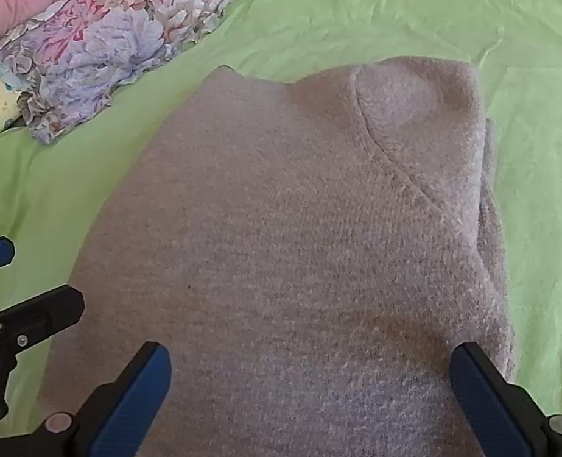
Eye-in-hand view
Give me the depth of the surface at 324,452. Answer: 10.6 centimeters.
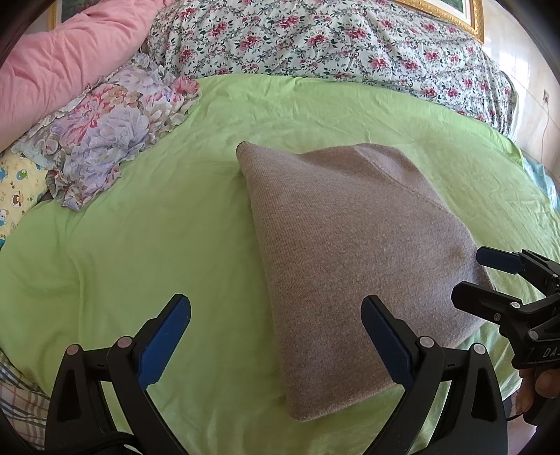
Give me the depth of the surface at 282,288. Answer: 15.9 centimeters.
